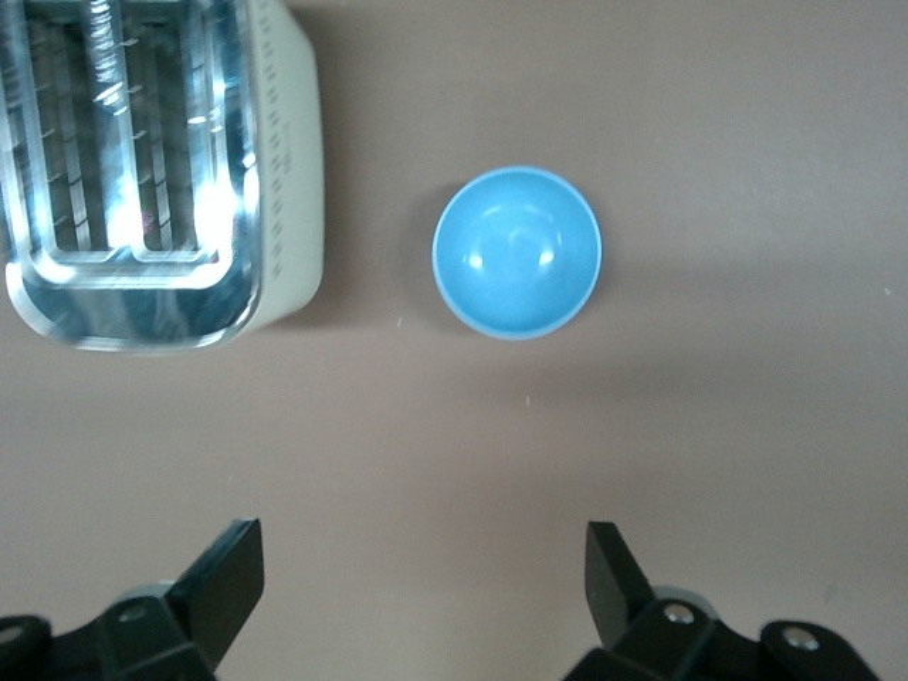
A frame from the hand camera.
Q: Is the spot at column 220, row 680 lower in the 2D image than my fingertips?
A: yes
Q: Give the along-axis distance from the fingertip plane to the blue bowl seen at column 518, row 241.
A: 31.9 cm
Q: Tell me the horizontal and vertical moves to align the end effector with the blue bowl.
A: 6.1 cm right, 12.4 cm up
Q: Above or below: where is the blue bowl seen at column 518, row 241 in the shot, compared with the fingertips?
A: above
